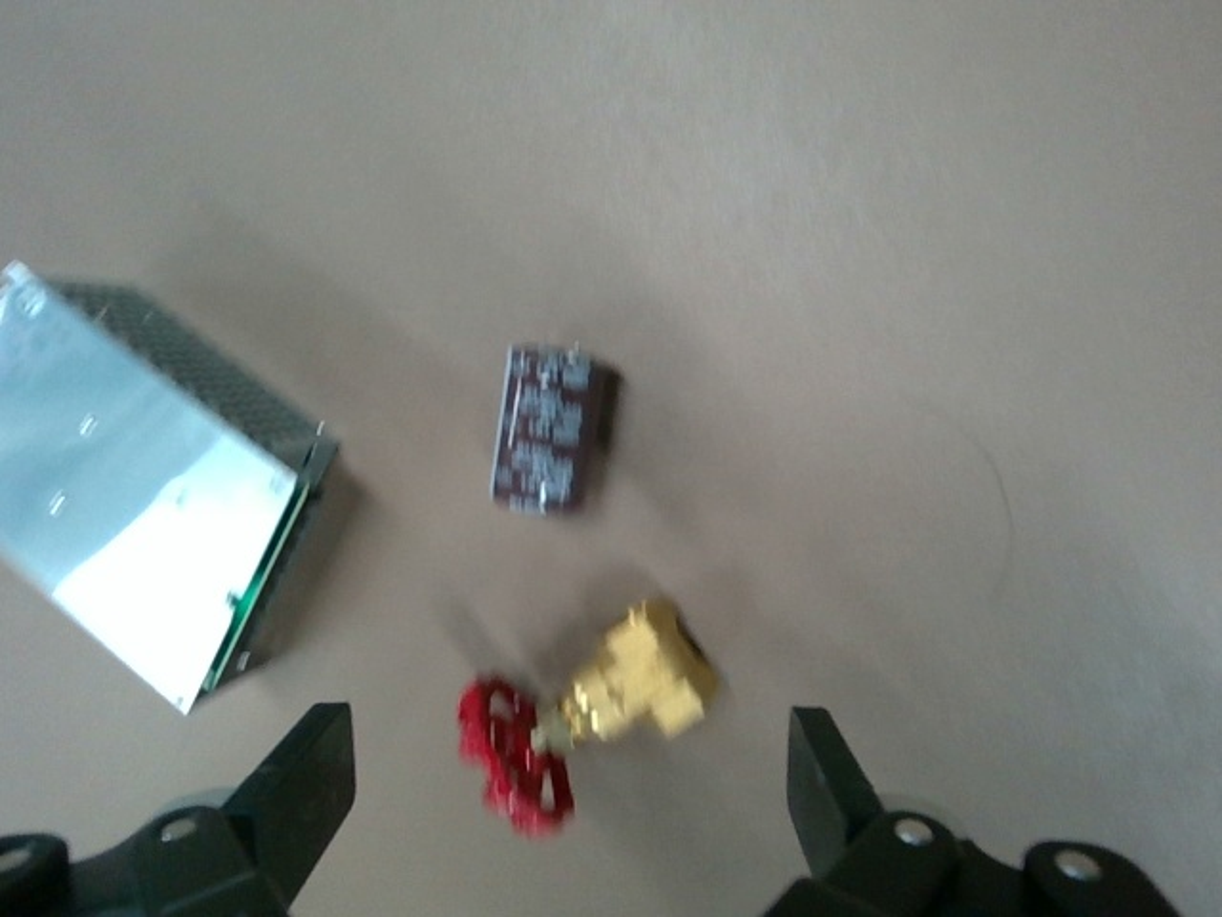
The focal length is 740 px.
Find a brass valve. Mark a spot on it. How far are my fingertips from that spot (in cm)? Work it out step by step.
Where the fingertips would meet: pixel (570, 746), depth: about 16.4 cm
Brass valve: pixel (640, 679), depth: about 21.9 cm
Ahead = object depth - fingertip depth = 21.9 - 16.4 = 5.5 cm
Right of the fingertips: about 1.7 cm
Down from the fingertips: about 0.1 cm
Straight-line distance = sqrt(ahead^2 + right^2 + down^2) = sqrt(5.5^2 + 1.7^2 + 0.1^2) = 5.8 cm
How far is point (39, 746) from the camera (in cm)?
32.9
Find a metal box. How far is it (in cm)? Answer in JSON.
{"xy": [144, 526], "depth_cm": 24.3}
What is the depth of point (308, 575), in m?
0.28
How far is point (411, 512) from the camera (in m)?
0.26
